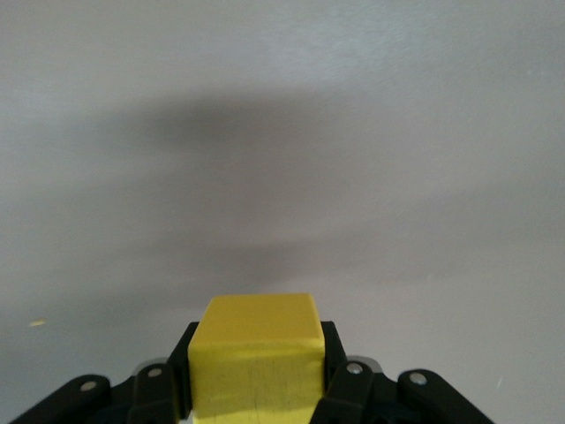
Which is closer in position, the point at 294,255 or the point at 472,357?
the point at 294,255

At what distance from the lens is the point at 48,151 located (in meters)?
0.227

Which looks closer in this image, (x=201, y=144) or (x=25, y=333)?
(x=201, y=144)

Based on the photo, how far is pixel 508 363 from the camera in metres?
0.282

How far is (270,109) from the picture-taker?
215 mm

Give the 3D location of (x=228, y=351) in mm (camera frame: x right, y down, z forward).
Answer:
(-20, 48, 118)

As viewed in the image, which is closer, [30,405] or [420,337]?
[420,337]

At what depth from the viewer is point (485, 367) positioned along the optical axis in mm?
284

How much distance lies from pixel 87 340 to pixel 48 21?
23.6 centimetres

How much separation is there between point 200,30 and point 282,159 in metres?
0.090

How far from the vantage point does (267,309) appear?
0.146 metres

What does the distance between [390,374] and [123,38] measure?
1.040ft

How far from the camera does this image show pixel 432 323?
26.9 centimetres

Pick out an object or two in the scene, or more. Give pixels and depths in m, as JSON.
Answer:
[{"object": "block", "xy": [257, 353], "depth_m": 0.118}]

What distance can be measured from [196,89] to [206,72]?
0.012 m

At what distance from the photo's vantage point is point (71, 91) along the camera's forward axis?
0.213m

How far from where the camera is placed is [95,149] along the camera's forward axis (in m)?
0.226

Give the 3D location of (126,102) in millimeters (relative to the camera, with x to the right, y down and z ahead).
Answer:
(-100, -70, 215)
